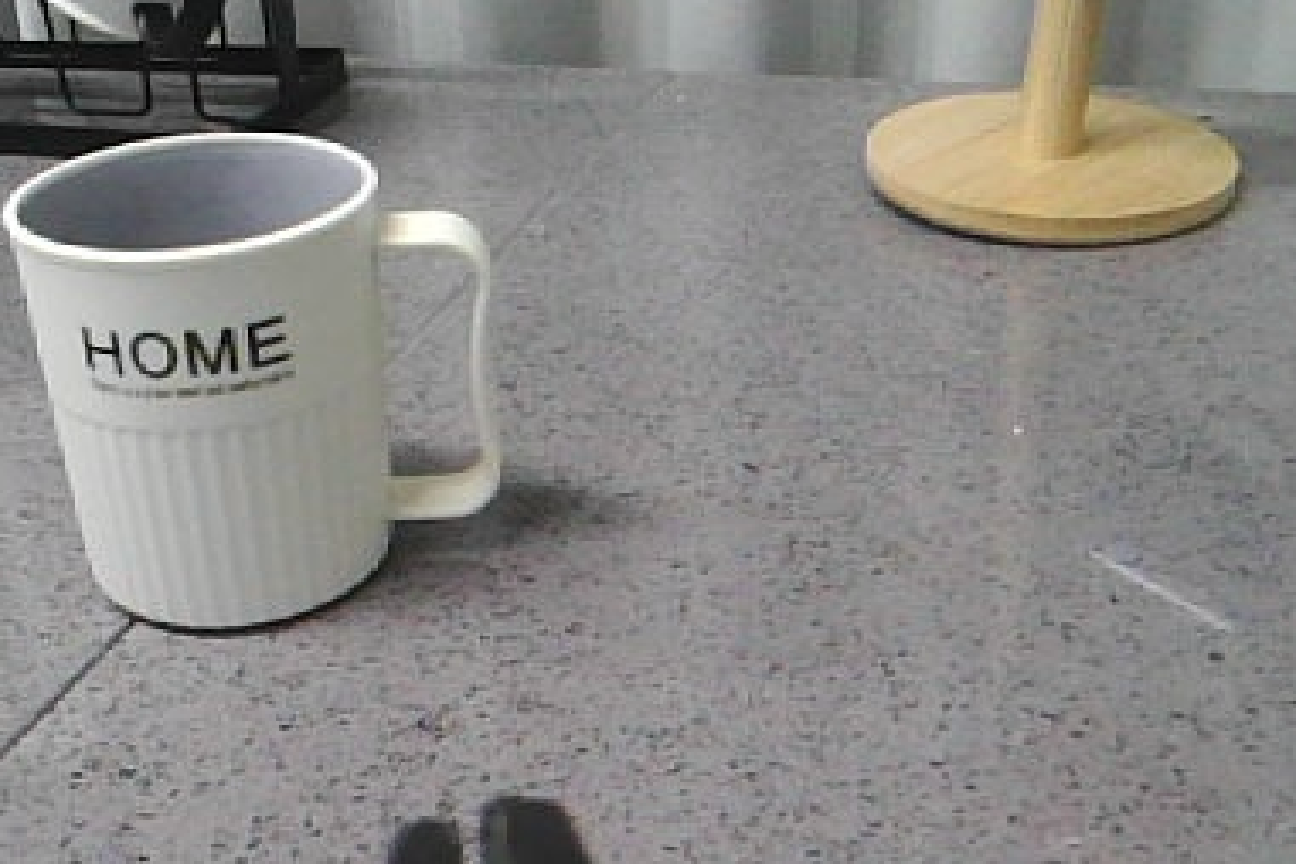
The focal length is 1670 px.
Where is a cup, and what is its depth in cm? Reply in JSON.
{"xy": [202, 270], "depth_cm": 34.4}
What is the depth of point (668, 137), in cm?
69.1
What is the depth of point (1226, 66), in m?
0.736
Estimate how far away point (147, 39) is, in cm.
65.5
